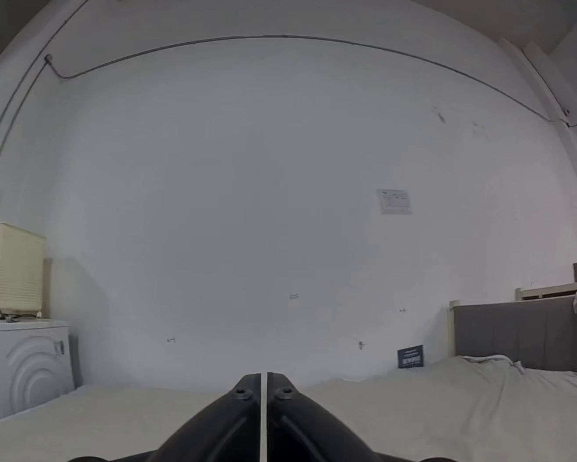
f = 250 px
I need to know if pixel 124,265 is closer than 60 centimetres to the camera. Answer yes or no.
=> no
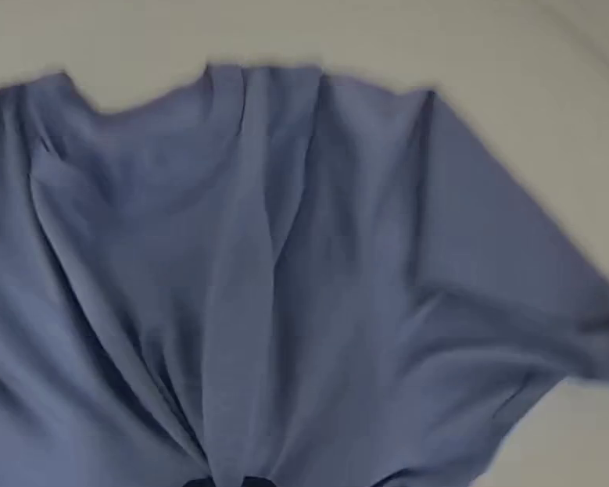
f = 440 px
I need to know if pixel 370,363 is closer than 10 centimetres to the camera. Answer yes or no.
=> no
